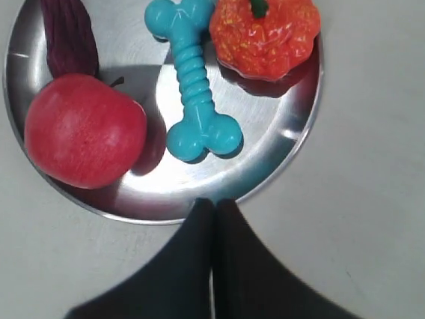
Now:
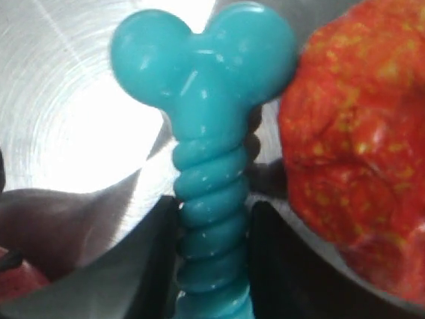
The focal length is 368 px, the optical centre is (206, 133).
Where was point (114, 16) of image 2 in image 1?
[146, 6]
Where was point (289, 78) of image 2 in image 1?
[213, 13]
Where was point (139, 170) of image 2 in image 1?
[161, 66]
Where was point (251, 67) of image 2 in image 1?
[197, 9]
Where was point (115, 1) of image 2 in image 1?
[146, 0]
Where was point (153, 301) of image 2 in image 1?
on the gripper
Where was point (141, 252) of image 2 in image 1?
on the gripper
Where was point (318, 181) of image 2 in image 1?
[221, 41]
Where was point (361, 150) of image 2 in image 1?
[229, 22]
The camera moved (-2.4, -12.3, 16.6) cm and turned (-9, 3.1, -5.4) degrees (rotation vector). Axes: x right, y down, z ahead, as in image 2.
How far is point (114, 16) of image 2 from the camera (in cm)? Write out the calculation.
In image 1: (146, 6)
Lens distortion: small
Corrected for the turn = (146, 6) rotated by (9, -3.1, 5.4) degrees = (136, -71)
Parallax in y = -71 - 16 = -87 px
Pixels from centre = -71 - 133 = -204 px
Depth = (focal length · move down - pixels from centre · move ahead) / parallax = (368 · (-12.3) - (-204) · 16.6) / (-87) = (-4526.4 - (-3386.4)) / (-87) = -1140 / (-87) = 13.1 cm
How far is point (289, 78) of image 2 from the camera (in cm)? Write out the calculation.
In image 1: (213, 13)
Lens distortion: small
Corrected for the turn = (213, 13) rotated by (9, -3.1, 5.4) degrees = (208, -55)
Parallax in y = -55 - 78 = -133 px
Pixels from centre = -55 - 133 = -188 px
Depth = (focal length · move down - pixels from centre · move ahead) / parallax = (368 · (-12.3) - (-188) · 16.6) / (-133) = (-4526.4 - (-3120.8)) / (-133) = -1405.6 / (-133) = 10.6 cm
